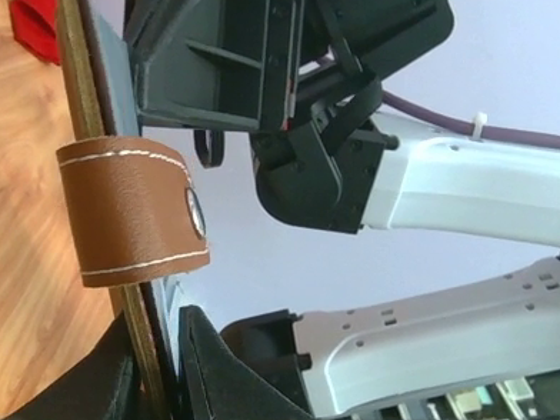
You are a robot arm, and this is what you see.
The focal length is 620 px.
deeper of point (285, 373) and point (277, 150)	Point (285, 373)
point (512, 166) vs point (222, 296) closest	Point (512, 166)
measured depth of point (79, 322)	0.444 m
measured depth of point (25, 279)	0.378 m
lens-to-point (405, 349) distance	0.421 m
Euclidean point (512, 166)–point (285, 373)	0.189 m
